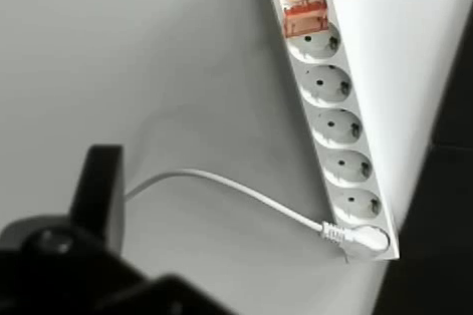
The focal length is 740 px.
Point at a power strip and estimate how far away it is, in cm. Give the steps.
Pixel: (309, 28)
Endpoints: (300, 102), (355, 87)
Size in pixels = √((355 - 300)² + (102 - 87)²) = 57 px
Actual size ≈ 4.5 cm
Distance = focal length · actual size / size in pixels = 740 · 4.5 / 57 = 58.4 cm
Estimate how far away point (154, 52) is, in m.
0.647
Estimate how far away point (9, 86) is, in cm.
69.3
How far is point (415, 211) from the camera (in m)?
0.695
